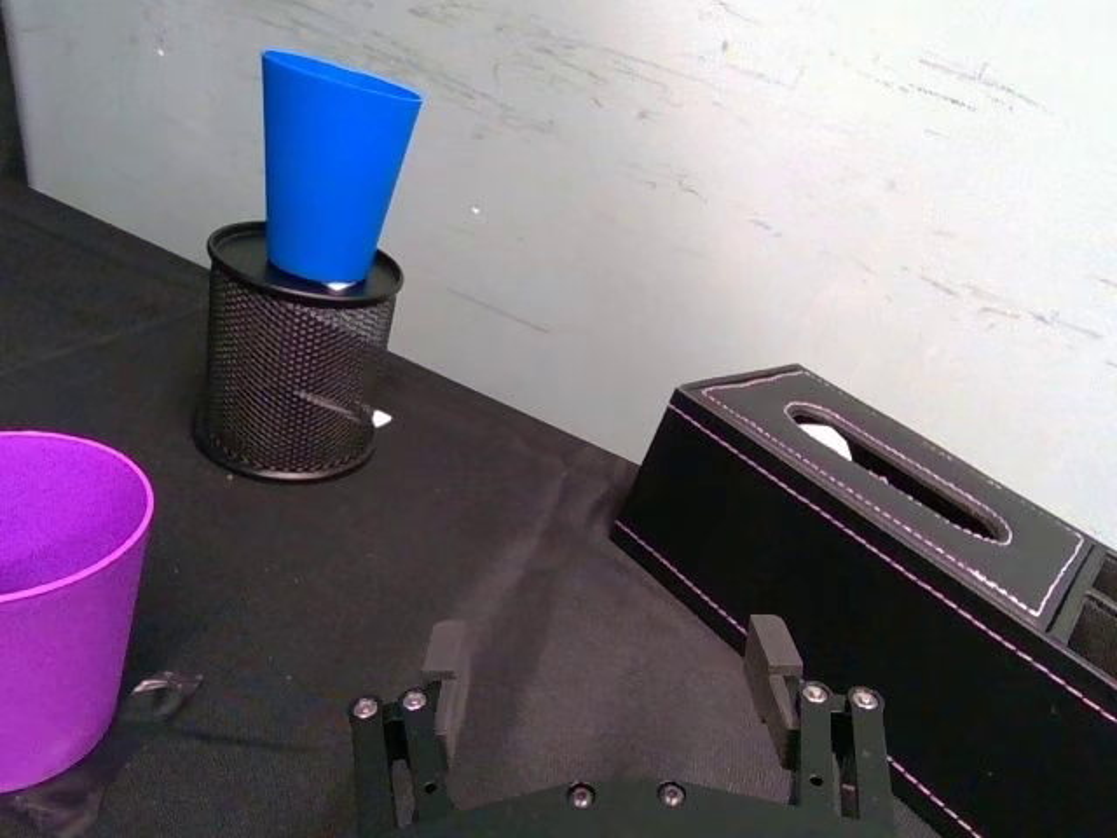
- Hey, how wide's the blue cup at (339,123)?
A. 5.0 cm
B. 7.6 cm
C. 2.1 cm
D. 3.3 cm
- A. 5.0 cm
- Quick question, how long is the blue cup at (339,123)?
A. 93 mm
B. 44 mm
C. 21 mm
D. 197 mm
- A. 93 mm
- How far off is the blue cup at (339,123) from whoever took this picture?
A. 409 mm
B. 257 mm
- B. 257 mm
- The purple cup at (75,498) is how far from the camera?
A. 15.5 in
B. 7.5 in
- B. 7.5 in
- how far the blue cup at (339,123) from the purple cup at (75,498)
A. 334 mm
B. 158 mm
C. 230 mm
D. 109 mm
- B. 158 mm
